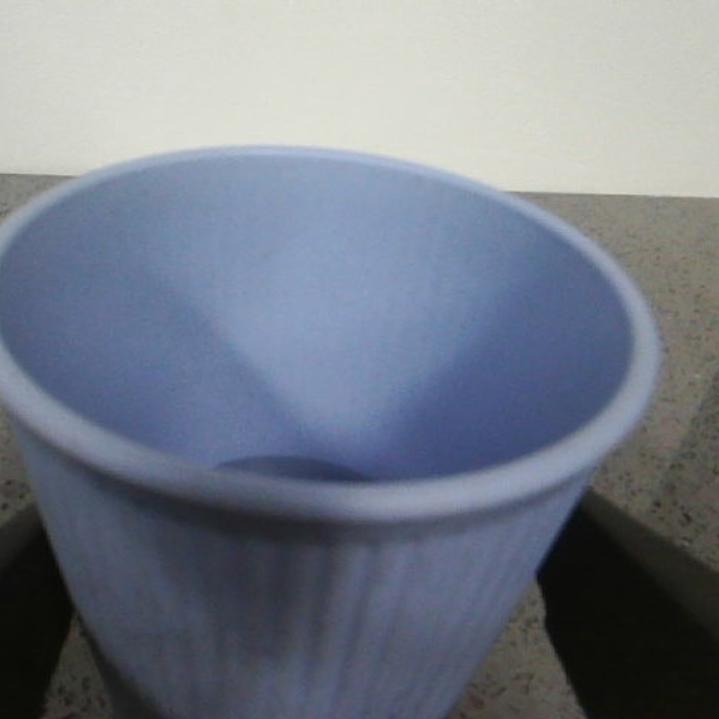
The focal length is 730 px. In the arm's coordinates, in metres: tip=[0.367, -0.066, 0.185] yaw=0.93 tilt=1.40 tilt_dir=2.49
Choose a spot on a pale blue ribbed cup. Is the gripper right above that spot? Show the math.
Pale blue ribbed cup: pixel (307, 451)
Where the gripper would land: below the image
Gap right in the image ≈ -0.001 m
Gap up in the image ≈ 0.025 m
Image right, in the arm's axes = (cos(yaw), sin(yaw)) = (cos(0.93), sin(0.93)) = (0.598, 0.802)
Image up, in the arm's axes = (-sin(yaw), cos(yaw)) = (-0.802, 0.598)
Move = gap right × image right + gap up × image up = -0.001 × (0.598, 0.802) + 0.025 × (-0.802, 0.598) = (-0.021, 0.014) m
Goal = tip + move = (0.367, -0.066) + (-0.021, 0.014) = (0.346, -0.052) m
Distance to move = √((-0.021)² + 0.014²) = 0.025 m
Lined up (within 0.02 m)? 0.025 ≥ 0.02, so no
